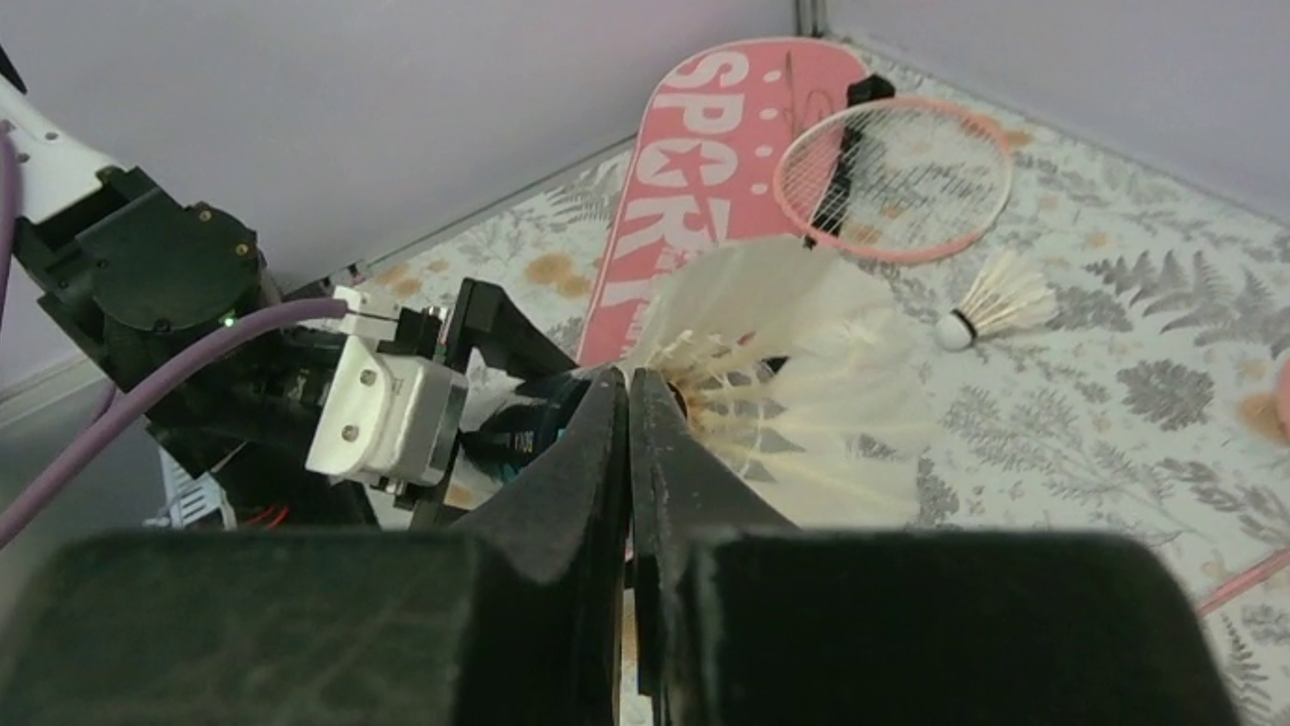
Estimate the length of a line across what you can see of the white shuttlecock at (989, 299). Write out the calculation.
Real size ≈ 4.8 cm
Opposite edges: (980, 269), (1000, 331)
Size in pixels = √((1000 − 980)² + (331 − 269)²) = 65 px
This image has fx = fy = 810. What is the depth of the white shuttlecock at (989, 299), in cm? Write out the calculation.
Distance = focal length × real size / size in pixels = 810 × 4.8 / 65 = 59.8 cm
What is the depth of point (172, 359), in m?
0.28
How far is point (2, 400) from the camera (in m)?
0.76
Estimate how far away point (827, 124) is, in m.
0.80
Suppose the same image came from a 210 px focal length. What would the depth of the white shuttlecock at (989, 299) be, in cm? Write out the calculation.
Distance = focal length × real size / size in pixels = 210 × 4.8 / 65 = 15.5 cm
